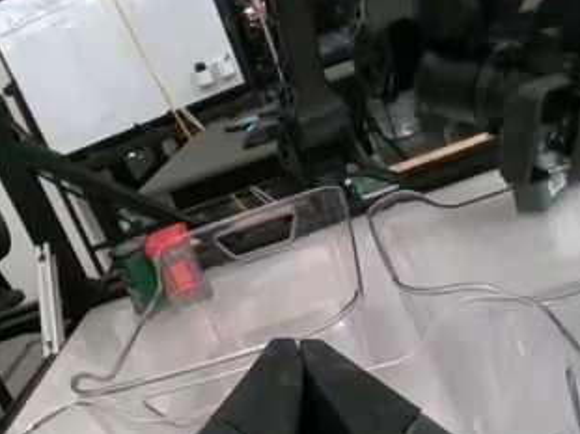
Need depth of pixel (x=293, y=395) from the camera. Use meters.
0.079 m or so.
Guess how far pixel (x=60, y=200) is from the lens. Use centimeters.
Maybe 73.3 cm.
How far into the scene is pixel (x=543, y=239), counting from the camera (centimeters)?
Roughly 52.3 cm from the viewpoint.
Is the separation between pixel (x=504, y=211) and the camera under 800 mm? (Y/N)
Y
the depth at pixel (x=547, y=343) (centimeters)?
Roughly 38.4 cm from the viewpoint.
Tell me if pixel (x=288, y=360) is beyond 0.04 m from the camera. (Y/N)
Y
